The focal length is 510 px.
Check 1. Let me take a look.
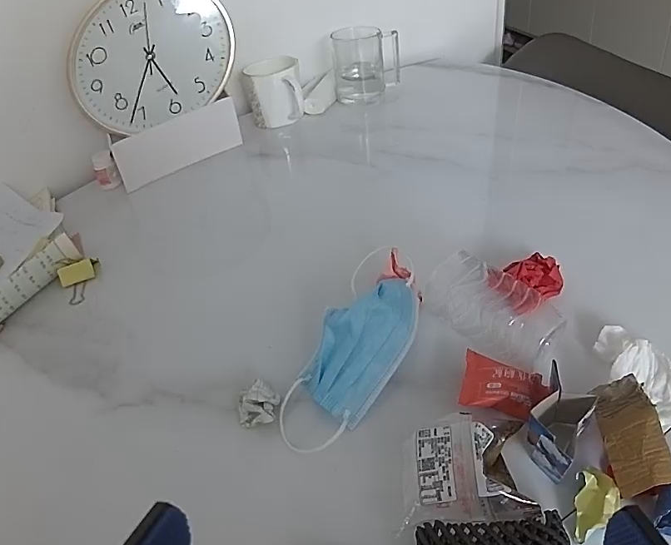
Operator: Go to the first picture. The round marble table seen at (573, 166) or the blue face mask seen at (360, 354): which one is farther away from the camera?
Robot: The round marble table.
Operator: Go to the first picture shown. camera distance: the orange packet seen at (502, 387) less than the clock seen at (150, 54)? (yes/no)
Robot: Yes.
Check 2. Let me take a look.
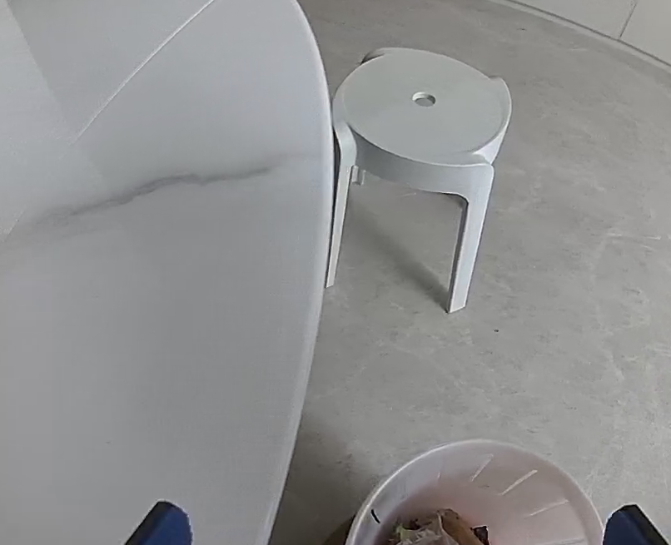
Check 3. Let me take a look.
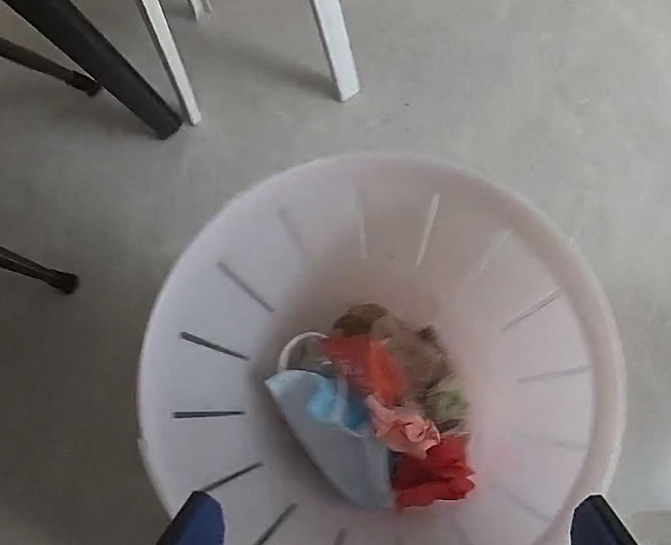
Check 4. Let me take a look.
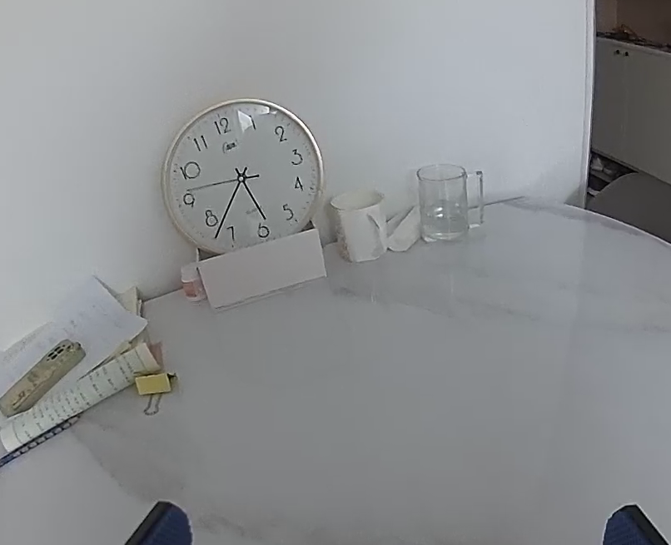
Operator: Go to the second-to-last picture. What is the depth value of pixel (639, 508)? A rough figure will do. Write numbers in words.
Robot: Twenty-four inches.
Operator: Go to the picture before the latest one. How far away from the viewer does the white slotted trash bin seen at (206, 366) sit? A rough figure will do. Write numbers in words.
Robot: Twelve inches.
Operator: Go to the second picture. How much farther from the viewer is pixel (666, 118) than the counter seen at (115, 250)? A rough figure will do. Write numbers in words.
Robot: Forty-four inches.
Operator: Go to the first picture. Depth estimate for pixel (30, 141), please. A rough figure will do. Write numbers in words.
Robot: Twenty-eight inches.
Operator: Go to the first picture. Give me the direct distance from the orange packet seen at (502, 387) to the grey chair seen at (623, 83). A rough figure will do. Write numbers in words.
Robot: Twenty-eight inches.
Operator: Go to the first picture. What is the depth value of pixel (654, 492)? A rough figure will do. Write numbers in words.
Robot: Twelve inches.
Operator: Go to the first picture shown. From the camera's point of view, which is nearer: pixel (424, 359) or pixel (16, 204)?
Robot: Pixel (424, 359).
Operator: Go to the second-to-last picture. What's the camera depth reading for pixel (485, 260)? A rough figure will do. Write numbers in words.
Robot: Twelve inches.
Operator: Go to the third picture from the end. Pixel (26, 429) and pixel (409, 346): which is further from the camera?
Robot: Pixel (409, 346).
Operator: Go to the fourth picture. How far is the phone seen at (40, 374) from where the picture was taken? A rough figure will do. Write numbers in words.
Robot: Twenty-seven inches.
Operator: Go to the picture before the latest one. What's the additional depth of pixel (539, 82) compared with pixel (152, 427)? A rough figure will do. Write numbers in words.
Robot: Twenty-two inches.
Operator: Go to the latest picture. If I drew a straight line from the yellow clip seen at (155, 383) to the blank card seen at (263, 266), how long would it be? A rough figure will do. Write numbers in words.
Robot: Ten inches.
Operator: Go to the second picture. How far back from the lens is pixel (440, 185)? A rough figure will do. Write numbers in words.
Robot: Thirty inches.
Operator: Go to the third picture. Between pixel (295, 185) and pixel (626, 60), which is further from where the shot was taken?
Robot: Pixel (626, 60).
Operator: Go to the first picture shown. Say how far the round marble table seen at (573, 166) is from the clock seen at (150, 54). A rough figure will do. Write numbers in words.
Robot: Twenty-five inches.
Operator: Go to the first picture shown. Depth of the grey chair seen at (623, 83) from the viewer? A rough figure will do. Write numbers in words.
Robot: Thirty-one inches.
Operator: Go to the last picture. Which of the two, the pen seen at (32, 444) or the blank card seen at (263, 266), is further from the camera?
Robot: The blank card.
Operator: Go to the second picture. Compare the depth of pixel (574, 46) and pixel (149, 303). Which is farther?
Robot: Pixel (574, 46).
